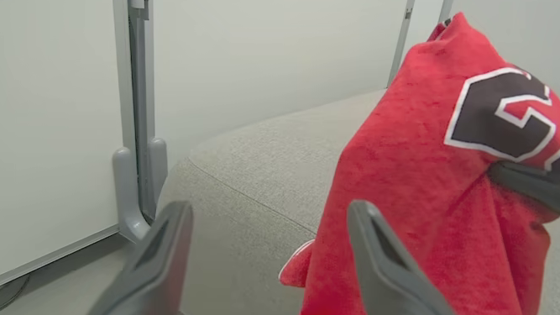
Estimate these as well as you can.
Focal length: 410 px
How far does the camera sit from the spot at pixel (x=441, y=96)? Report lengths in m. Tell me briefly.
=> Looks like 0.191 meters.
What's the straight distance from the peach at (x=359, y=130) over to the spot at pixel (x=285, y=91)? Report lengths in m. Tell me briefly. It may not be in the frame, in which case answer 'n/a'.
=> n/a
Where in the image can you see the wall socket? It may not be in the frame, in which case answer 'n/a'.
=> n/a
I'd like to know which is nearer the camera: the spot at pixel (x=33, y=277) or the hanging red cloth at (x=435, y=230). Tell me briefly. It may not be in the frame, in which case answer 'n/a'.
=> Pretty sure it's the hanging red cloth at (x=435, y=230).
